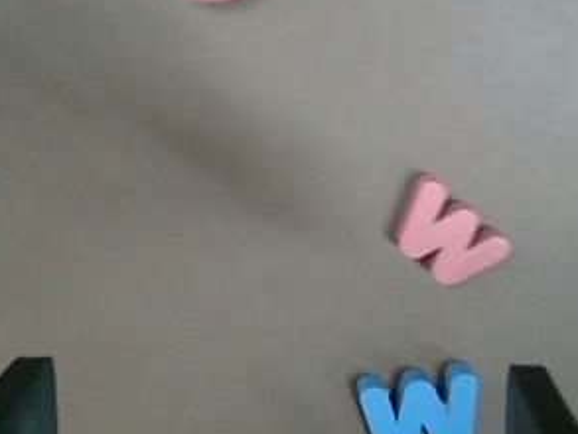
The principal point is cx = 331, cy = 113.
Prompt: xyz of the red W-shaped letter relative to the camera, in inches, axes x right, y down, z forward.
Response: 1.3, 1.4, 9.3

